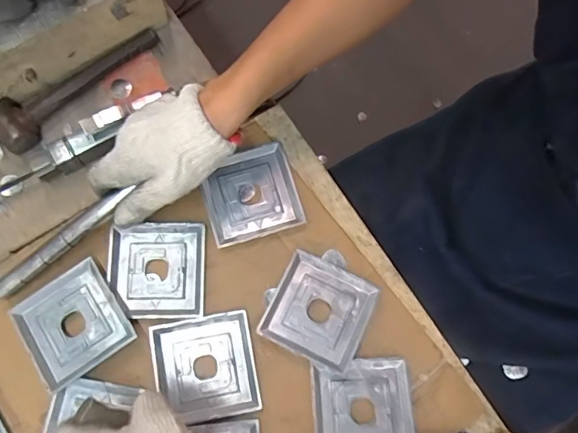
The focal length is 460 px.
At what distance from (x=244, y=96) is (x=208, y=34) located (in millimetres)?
1157

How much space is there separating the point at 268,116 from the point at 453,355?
0.984 ft

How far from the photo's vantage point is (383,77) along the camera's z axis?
4.129ft

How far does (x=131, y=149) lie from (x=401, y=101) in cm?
102.7

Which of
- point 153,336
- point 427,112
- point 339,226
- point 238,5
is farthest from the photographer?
point 238,5

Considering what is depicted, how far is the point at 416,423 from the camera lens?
0.43 meters

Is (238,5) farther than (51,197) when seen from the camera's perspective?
Yes

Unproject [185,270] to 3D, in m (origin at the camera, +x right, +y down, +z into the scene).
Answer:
(-0.099, 0.052, 0.441)

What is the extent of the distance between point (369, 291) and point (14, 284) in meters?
0.33

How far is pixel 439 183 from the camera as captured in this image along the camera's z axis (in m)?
0.48

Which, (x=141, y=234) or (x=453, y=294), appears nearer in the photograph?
(x=141, y=234)

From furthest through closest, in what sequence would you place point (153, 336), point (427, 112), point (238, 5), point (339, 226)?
point (238, 5) → point (427, 112) → point (339, 226) → point (153, 336)

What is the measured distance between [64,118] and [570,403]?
0.59 metres

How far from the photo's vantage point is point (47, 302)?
42.5 cm

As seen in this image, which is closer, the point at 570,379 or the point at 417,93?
the point at 570,379

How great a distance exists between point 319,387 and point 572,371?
255mm

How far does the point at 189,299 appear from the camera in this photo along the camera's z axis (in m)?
0.43

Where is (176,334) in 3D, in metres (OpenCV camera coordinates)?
(-0.104, 0.110, 0.424)

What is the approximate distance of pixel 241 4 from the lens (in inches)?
57.46

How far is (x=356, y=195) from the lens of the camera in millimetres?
516

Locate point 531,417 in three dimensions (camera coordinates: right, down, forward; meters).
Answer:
(0.249, 0.207, 0.476)

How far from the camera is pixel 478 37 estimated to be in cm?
124.6

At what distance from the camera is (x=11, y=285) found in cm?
41.6
